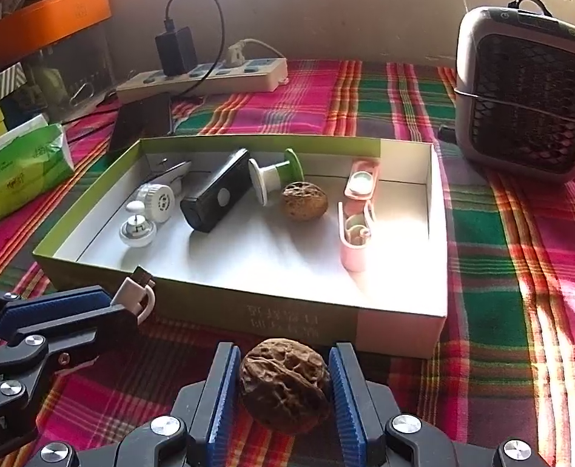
Next, the distance between the spot at [416, 368] and the spot at [568, 383]. In centimeters, please. Just the number. -> 8.4
What distance separates the spot at [560, 248] from the camera in centimeters? Just the number. -> 20.4
What's the distance to the spot at [452, 110] from the camera position in centimeters? Just the number. -> 36.8
I want to know how far the spot at [290, 420] is from the camera. In centimeters, please. Just the number. -> 9.8
How far back from the lens is the spot at [568, 383] in centimeters? Just the number. -> 13.6
